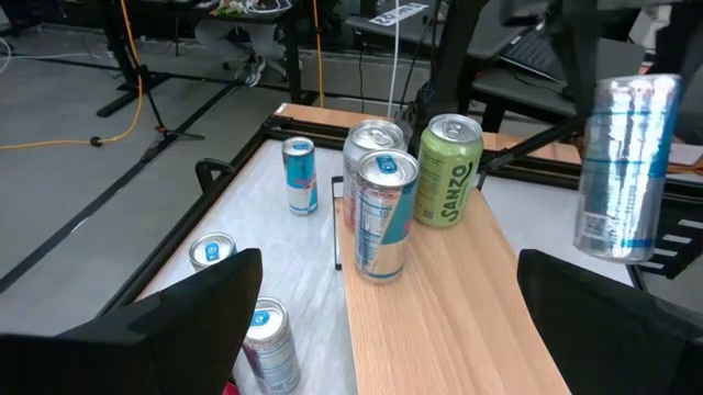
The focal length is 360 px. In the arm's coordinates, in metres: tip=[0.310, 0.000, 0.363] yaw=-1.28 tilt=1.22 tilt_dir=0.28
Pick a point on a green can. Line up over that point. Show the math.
Green can: at (449, 169)
Going straight down, the gripper lands: below the picture
Offset right in the picture ≈ 0.091 m
Offset up in the picture ≈ 0.228 m
Picture right, in the arm's axes = (cos(yaw), sin(yaw)) = (cos(-1.28), sin(-1.28)) = (0.287, -0.958)
Picture up, in the arm's axes = (-sin(yaw), cos(yaw)) = (0.958, 0.287)
Move = offset right × picture right + offset up × picture up = 0.091 × (0.287, -0.958) + 0.228 × (0.958, 0.287) = (0.245, -0.022) m
New position = tip + move = (0.310, 0.000) + (0.245, -0.022) = (0.555, -0.022) m
Distance to move = √(0.245² + (-0.022)²) = 0.246 m
Lined up already (within 0.02 m)? 0.246 ≥ 0.02, so no
